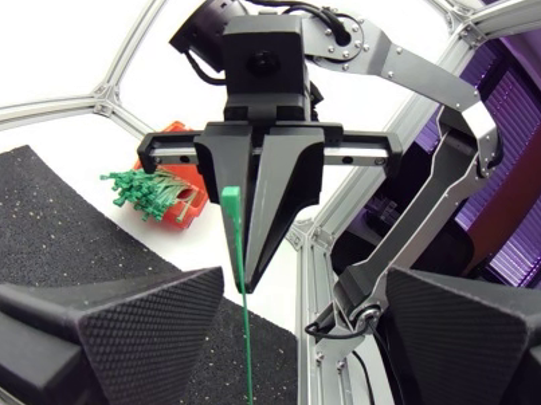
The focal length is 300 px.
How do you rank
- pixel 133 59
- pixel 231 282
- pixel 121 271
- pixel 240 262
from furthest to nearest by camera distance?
1. pixel 133 59
2. pixel 231 282
3. pixel 121 271
4. pixel 240 262

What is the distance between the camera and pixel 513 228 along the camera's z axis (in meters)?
1.88

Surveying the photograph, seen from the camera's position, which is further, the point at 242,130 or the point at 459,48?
the point at 459,48

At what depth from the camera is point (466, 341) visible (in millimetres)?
56

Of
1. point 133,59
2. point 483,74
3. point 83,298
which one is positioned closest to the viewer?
point 83,298

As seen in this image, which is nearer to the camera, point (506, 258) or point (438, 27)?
point (438, 27)

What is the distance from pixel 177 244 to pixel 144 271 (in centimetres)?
12.5

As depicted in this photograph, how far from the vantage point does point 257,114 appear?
0.17m

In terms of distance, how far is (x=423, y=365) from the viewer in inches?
2.91

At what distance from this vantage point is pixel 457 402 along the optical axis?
5.4 centimetres

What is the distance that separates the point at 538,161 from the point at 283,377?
8.167 feet

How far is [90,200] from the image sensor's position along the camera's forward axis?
45.9cm

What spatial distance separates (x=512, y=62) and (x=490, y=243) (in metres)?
1.65

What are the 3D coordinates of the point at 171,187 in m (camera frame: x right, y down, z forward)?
(-0.176, -0.026, 0.519)

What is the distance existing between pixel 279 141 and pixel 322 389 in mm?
367

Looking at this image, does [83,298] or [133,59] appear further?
[133,59]

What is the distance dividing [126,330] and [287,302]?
52.6cm

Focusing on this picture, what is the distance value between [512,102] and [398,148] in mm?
2922

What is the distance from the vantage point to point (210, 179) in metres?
0.18

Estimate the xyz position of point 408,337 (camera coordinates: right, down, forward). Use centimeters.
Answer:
(4.5, 4.6, 8.8)

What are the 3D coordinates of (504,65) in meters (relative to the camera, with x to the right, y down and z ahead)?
(2.023, -1.215, 1.889)

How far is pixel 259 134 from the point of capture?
0.561ft

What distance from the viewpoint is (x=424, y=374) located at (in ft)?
0.24
